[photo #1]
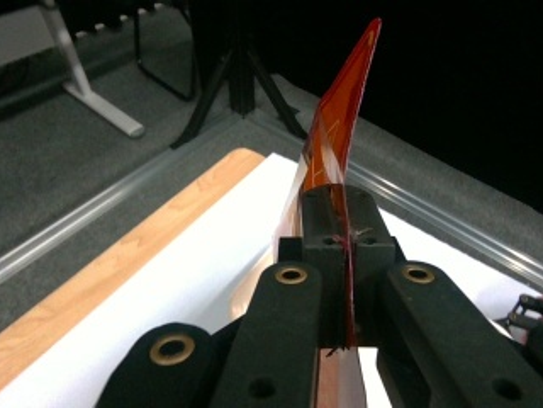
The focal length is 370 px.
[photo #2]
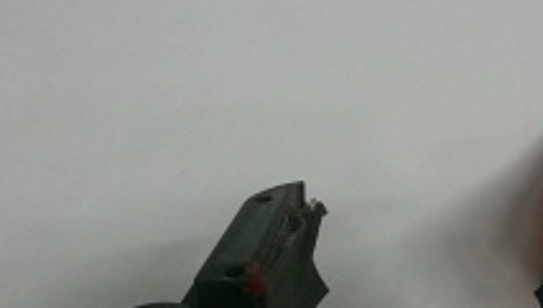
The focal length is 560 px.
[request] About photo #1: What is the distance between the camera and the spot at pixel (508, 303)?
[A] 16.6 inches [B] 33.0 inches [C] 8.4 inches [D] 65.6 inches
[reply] A
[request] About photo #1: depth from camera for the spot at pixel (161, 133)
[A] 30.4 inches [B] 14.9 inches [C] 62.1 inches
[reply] C
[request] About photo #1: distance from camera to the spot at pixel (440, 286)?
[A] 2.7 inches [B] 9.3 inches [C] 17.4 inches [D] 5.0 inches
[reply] A
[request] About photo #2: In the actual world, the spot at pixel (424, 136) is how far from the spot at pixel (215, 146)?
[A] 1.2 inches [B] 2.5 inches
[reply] B
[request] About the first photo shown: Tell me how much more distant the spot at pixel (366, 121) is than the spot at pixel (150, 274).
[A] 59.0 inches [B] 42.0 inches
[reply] B
